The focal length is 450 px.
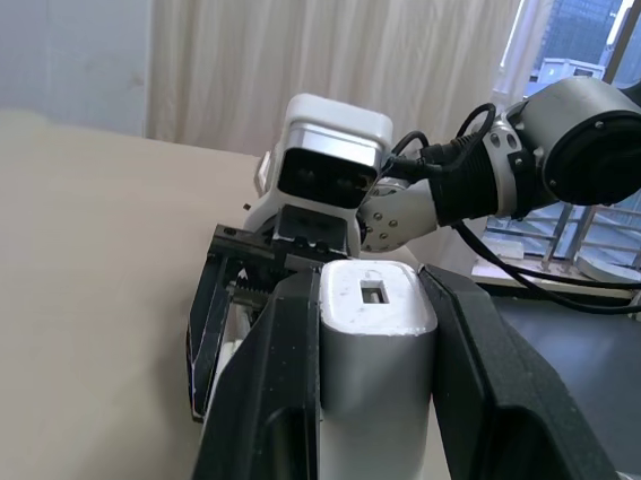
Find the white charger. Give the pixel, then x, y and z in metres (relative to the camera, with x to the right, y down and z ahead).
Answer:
(375, 360), at (0.010, 0.022, 0.080)

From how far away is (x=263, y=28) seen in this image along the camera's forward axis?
1.17 metres

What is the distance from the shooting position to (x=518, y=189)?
28.5 centimetres

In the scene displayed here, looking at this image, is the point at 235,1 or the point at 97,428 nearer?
the point at 97,428

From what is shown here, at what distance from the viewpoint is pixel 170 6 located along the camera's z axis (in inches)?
44.61

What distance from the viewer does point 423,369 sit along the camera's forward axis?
8.2 cm

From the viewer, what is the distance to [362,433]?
3.40 inches

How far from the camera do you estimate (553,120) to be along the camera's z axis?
276mm

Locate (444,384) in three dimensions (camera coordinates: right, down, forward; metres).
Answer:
(0.022, 0.026, 0.078)

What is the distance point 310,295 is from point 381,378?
20 millimetres

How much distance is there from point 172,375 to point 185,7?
1.17m

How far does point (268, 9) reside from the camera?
1.15 metres

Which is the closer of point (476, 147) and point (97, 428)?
point (97, 428)

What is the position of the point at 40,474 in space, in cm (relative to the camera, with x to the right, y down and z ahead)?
(-10.2, 8.6, 15.9)

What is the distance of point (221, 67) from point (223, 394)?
4.091ft

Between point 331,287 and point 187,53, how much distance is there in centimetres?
123.8

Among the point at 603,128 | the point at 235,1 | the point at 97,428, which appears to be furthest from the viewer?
the point at 235,1

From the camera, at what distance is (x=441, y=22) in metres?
1.25
